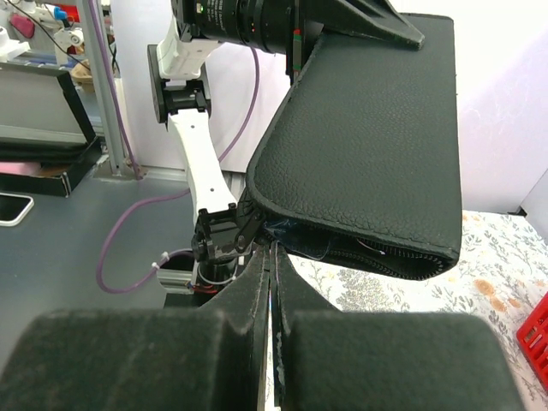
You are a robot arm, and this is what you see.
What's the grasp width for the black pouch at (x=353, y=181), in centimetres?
Around 8.9 centimetres.

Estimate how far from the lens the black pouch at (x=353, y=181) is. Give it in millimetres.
Around 138 millimetres.

